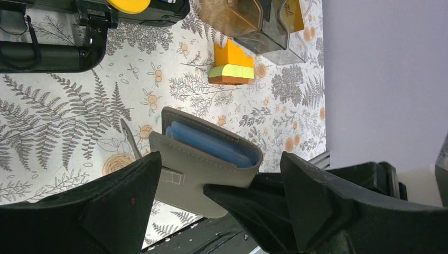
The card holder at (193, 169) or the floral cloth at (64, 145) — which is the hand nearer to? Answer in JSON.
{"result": "card holder"}
